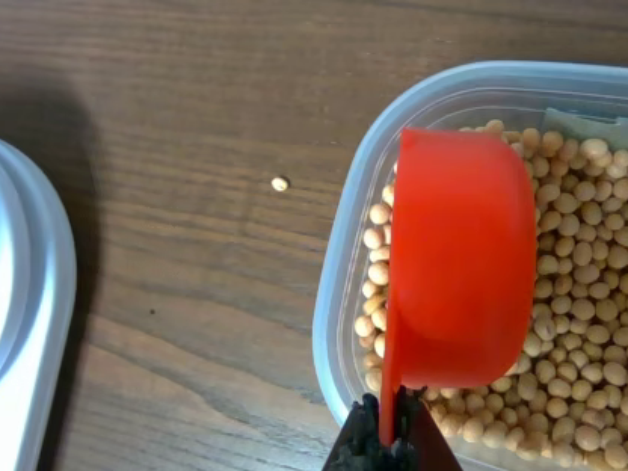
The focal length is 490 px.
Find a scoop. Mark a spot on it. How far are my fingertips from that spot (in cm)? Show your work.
Where the fingertips would meet: pixel (372, 449), depth ≈ 9.5 cm
Scoop: pixel (464, 225), depth ≈ 9.3 cm
Ahead = object depth - fingertip depth = 9.3 - 9.5 = -0.2 cm
Right of the fingertips ≈ 1.7 cm
Down from the fingertips ≈ -4.3 cm
Distance = √(ahead² + right² + down²) = √((-0.2)² + 1.7² + (-4.3)²) = 4.6 cm
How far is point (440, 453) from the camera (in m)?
0.074
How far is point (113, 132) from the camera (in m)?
0.239
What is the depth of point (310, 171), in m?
0.217
